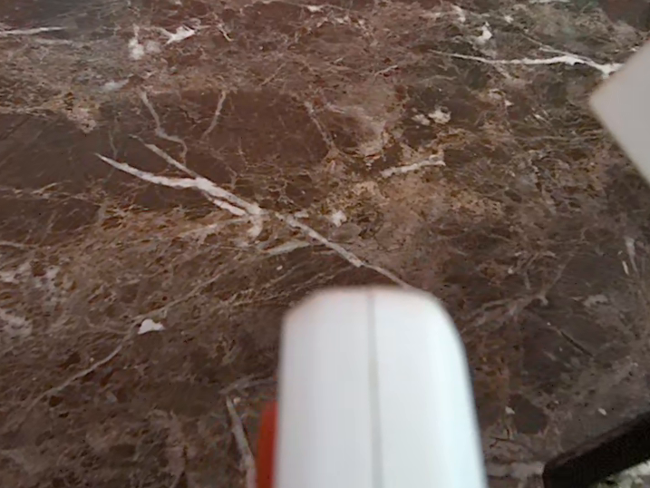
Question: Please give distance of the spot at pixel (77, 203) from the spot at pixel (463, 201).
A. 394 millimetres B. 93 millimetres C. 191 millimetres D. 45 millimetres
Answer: C

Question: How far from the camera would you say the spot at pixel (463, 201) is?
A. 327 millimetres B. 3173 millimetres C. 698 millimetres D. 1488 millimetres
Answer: A

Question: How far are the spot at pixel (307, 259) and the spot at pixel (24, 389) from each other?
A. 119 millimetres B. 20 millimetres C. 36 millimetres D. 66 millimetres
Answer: A

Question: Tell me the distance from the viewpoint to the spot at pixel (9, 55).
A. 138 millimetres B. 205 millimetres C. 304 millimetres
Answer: C

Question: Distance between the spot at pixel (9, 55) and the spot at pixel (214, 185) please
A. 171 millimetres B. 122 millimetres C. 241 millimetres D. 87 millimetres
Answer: B

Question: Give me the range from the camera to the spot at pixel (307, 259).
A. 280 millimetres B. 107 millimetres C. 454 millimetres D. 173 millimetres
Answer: A

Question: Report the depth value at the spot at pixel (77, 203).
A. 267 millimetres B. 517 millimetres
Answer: A

